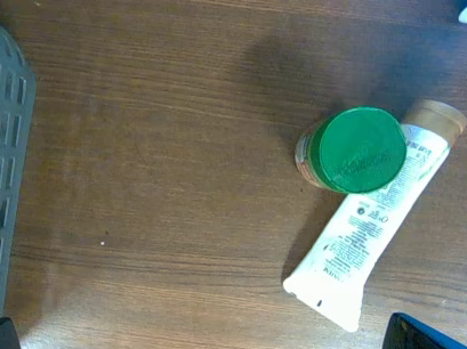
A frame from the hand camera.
Suppose a toy car drives from the green lid straight to the photo's left side. Does it have to cross the middle of the photo?

yes

If the image were rotated 180 degrees, which side would the green lid be on, right or left?

left

